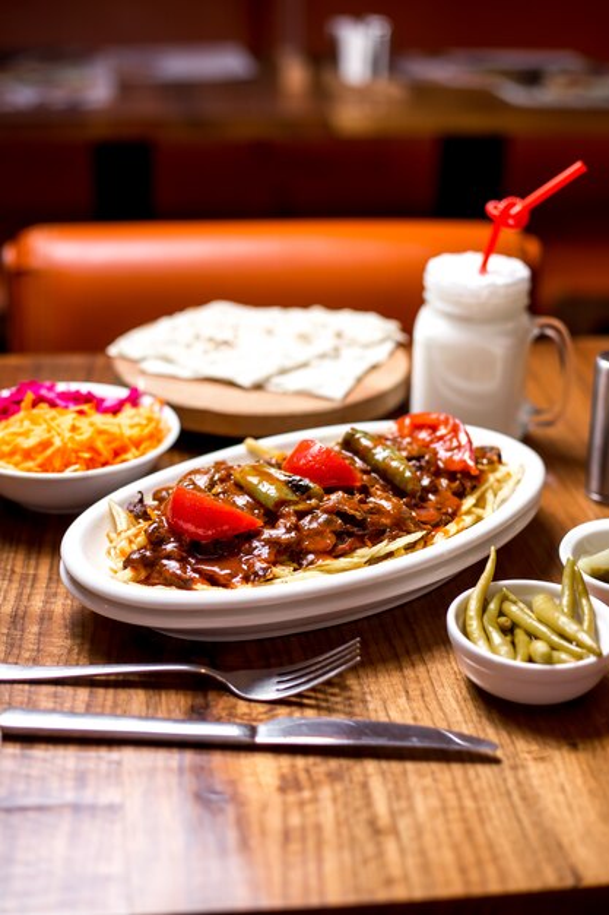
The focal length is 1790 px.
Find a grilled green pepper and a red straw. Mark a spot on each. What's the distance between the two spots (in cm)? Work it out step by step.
Grilled green pepper: at (275, 486), depth ≈ 117.4 cm
Red straw: at (523, 208), depth ≈ 131.1 cm
Gap across the image ≈ 26.9 cm
Depth gap = 131.1 − 117.4 = 13.7 cm
Straight-line distance = √(gap across the image² + depth gap²) = √(26.9² + 13.7²) = 30.2 cm
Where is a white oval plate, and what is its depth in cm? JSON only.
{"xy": [285, 592], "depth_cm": 109.4}
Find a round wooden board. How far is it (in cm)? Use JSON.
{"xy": [270, 405], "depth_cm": 139.7}
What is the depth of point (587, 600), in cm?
109.0
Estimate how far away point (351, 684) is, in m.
1.089
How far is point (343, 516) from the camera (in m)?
1.178
